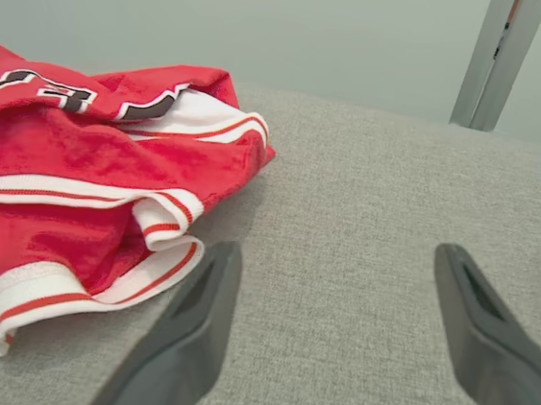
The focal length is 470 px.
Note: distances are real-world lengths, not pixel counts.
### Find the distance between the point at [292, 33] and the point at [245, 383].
61.1 cm.

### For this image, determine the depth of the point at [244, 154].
23.7 cm.

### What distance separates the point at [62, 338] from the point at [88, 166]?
7.6 cm.

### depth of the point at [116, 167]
22.5 cm.

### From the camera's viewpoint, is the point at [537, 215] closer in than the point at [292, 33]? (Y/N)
Y.

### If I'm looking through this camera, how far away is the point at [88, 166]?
22.1 cm.

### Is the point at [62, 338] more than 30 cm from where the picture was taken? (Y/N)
N.

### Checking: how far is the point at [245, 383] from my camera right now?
18.0 cm.

